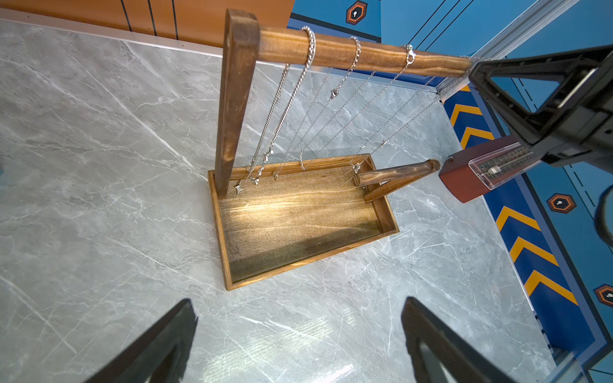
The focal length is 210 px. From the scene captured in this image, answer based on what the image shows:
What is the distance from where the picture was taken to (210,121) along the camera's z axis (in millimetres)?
359

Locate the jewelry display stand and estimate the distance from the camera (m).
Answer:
(298,219), 0.358 m

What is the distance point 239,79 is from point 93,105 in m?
0.304

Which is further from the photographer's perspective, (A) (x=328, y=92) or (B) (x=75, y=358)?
(A) (x=328, y=92)

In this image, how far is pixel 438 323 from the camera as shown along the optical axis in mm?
77

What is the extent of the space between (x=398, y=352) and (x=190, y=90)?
0.533 m

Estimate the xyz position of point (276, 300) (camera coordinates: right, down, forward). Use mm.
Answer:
(-33, 150, 305)

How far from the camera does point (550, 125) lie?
16.4cm

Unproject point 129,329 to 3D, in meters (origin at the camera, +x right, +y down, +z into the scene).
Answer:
(-0.190, 0.148, 0.239)

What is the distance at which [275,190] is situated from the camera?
358 millimetres

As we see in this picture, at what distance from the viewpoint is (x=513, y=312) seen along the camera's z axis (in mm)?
479

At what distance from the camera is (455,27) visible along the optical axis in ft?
1.723

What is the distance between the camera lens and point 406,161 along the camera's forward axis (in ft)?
1.691

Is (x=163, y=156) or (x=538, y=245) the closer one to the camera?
(x=163, y=156)

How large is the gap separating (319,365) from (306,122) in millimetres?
383

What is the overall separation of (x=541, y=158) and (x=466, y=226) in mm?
400

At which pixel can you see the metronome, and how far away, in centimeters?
(478,175), 48.8 centimeters

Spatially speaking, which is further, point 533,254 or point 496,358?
point 533,254

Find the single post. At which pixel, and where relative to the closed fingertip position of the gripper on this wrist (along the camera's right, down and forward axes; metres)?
(233, 109), offset (-0.048, -0.105, 0.063)

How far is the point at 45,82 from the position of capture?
0.288 m
